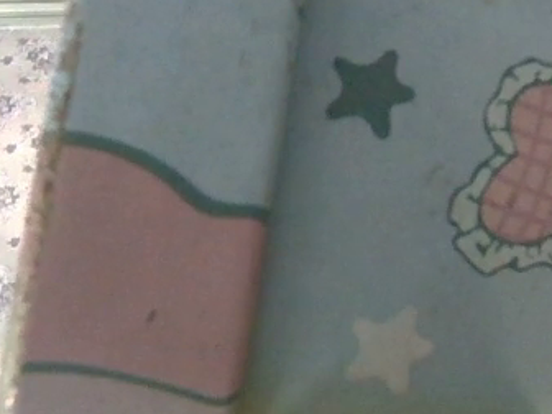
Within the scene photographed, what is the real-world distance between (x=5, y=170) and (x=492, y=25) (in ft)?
2.678

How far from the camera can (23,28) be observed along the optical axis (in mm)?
847

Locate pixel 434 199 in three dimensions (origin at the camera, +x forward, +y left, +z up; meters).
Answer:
(0.064, -0.016, 0.001)

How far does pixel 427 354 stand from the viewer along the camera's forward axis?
0.064 meters

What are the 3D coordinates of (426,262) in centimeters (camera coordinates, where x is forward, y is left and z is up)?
(6.4, -1.5, -0.6)

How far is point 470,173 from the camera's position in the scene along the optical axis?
0.209 feet

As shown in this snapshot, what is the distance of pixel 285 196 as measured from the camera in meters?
0.064

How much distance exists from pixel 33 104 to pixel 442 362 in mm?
837

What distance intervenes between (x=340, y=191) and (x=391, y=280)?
1.0 centimetres

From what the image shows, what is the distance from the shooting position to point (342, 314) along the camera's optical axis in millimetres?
64

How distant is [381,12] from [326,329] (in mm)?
32

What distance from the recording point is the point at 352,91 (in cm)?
6.4

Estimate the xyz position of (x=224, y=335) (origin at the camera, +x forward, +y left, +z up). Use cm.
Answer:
(6.1, 0.5, -1.2)

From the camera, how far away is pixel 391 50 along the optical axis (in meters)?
0.064

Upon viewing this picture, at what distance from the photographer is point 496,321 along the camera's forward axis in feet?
0.210

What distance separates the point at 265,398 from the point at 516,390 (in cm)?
2.6

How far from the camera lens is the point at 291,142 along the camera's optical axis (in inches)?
2.50
